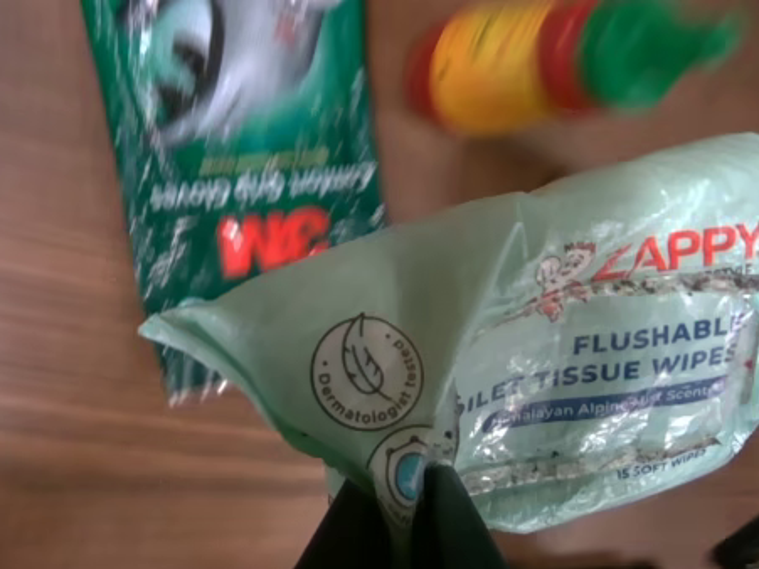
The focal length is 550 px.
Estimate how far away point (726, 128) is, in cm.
43.2
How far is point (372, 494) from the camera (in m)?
0.08
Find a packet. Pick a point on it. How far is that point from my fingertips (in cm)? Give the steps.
Where the fingertips would meet: pixel (398, 497), depth ~ 9.5 cm
Packet: pixel (231, 74), depth ~ 27.3 cm
Forward = object depth - fingertip depth = 27.3 - 9.5 = 17.8 cm
Right of the fingertips ~ -8.6 cm
Down from the fingertips ~ -14.9 cm
Straight-line distance = sqrt(forward**2 + right**2 + down**2) = sqrt(17.8**2 + (-8.6)**2 + (-14.9)**2) = 24.8 cm
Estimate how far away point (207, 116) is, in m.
0.27
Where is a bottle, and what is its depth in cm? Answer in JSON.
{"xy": [527, 61], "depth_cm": 21.6}
